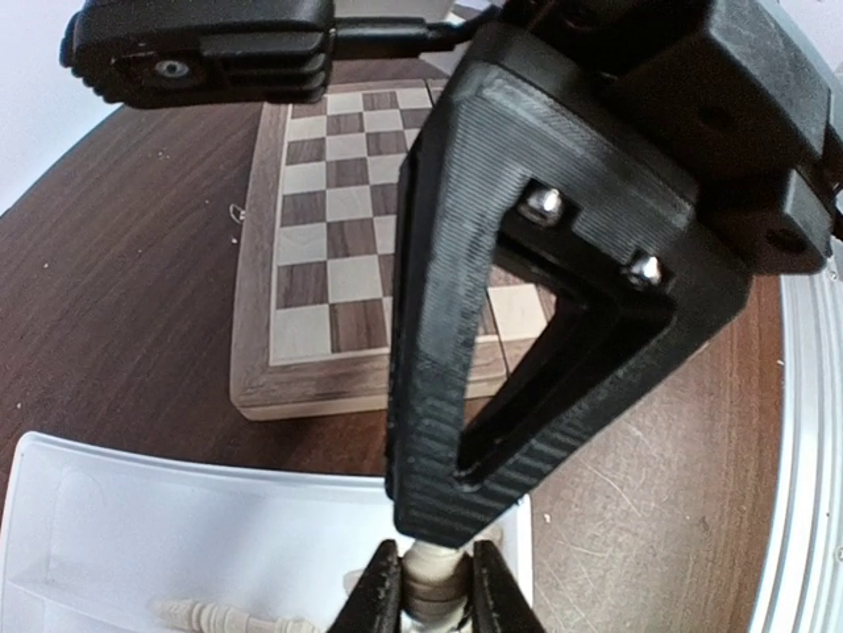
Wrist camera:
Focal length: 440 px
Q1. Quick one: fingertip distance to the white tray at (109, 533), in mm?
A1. 209mm

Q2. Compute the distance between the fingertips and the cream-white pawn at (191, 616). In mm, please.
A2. 159mm

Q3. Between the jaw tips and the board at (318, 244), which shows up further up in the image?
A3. the board at (318, 244)

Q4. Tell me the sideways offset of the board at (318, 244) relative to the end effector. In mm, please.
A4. 73mm to the left

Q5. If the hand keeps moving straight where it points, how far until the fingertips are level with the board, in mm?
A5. 193mm

